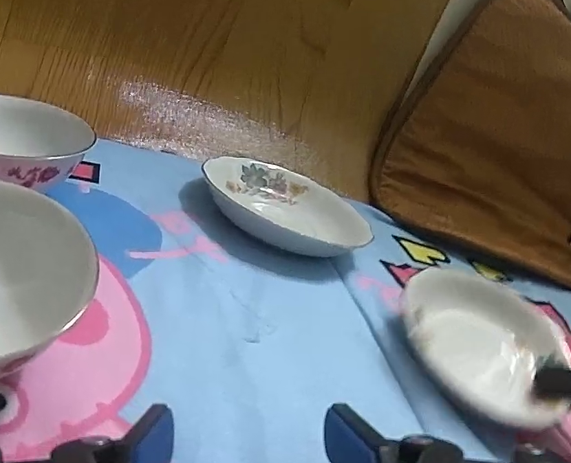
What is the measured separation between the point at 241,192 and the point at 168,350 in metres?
0.178

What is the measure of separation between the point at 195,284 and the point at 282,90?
10.41 inches

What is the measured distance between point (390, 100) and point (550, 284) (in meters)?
0.258

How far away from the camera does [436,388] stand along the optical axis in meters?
0.248

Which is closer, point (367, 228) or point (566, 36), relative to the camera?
point (367, 228)

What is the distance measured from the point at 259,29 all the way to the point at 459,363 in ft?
1.022

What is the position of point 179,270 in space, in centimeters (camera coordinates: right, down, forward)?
(-5.2, 1.9, 24.7)

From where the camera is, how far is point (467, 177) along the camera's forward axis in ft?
1.767

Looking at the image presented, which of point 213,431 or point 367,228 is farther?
point 367,228

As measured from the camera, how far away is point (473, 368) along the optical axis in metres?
0.263

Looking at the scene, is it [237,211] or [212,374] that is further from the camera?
[237,211]

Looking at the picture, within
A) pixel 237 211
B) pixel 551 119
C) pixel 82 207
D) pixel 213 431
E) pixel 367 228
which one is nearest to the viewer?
pixel 213 431

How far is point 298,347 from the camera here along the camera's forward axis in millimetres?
231

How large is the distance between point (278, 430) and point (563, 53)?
510 mm

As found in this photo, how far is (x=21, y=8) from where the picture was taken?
0.340 meters

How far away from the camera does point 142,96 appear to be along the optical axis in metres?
0.397

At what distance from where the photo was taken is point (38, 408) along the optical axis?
0.475ft

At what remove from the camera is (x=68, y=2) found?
35.2 cm

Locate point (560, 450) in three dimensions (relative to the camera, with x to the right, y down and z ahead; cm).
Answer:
(16.0, 12.0, 24.3)

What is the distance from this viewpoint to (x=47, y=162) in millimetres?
210

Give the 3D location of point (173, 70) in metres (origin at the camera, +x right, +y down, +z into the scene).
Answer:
(-0.092, -0.138, 0.411)

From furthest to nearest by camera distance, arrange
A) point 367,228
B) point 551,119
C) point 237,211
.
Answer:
point 551,119 → point 367,228 → point 237,211

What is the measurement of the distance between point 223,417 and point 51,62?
318mm
